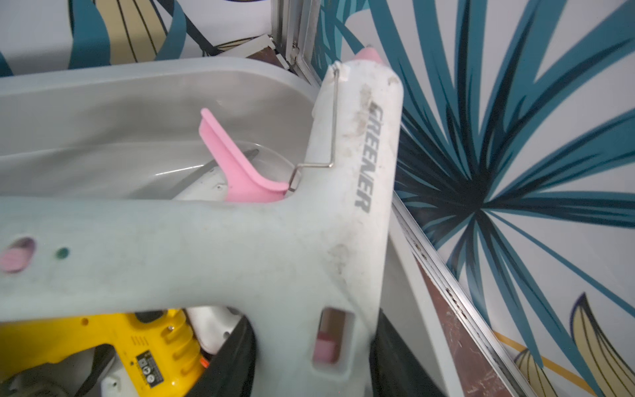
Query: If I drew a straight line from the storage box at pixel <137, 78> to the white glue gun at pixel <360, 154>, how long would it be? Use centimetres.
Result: 13.0 cm.
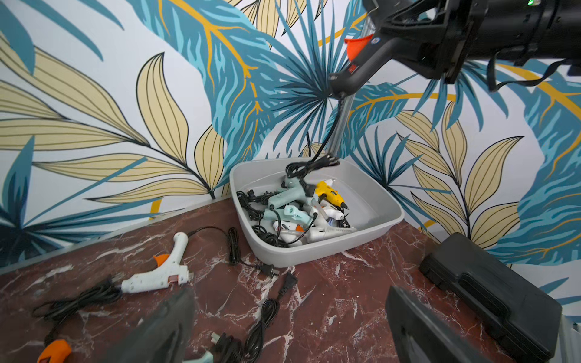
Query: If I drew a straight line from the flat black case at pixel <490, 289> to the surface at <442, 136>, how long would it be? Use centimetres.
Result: 38.8 cm.
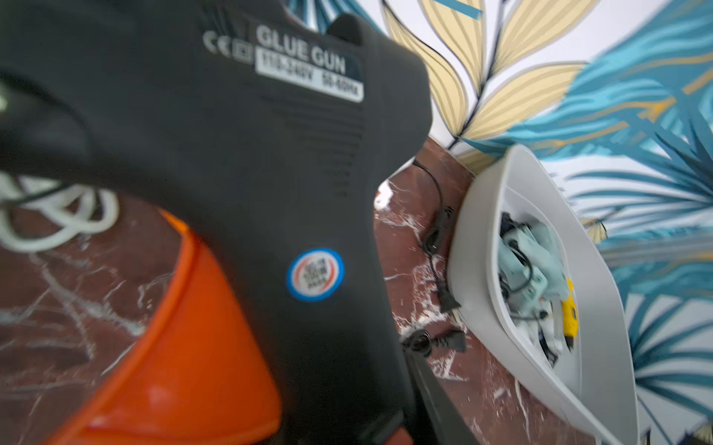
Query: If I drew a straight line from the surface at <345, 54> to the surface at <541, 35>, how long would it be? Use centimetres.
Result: 39.3 cm.
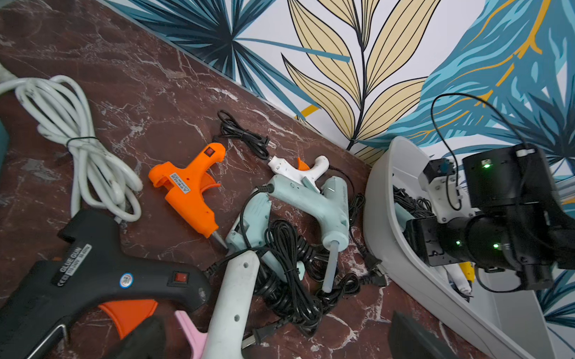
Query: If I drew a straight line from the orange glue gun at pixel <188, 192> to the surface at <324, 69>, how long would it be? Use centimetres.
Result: 35.4 cm.
